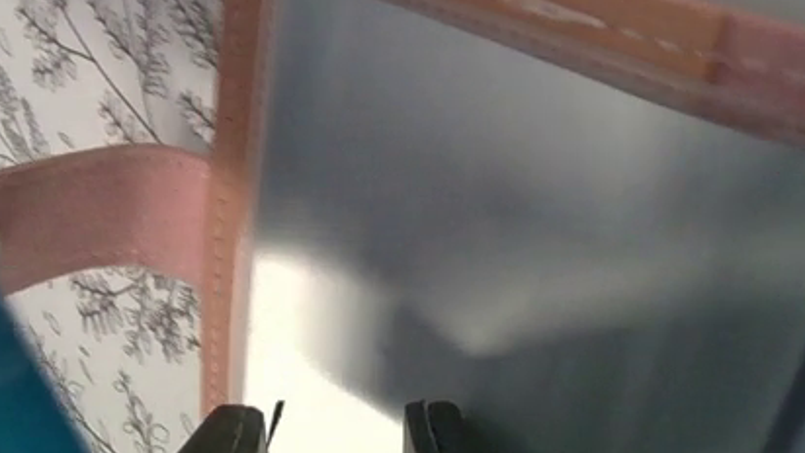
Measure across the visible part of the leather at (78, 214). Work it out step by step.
Real size ~ 1.7 cm
Opposite edges: (76, 153), (81, 270)
Size in pixels = sqrt((81 - 76)**2 + (270 - 153)**2) = 117 px
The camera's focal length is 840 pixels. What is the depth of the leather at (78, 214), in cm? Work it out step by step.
Distance = focal length * real size / size in pixels = 840 * 1.7 / 117 = 12.2 cm
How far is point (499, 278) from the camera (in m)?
0.089
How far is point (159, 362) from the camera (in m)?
0.149
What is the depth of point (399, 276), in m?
0.099
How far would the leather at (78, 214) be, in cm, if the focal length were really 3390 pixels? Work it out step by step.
Distance = focal length * real size / size in pixels = 3390 * 1.7 / 117 = 49.3 cm
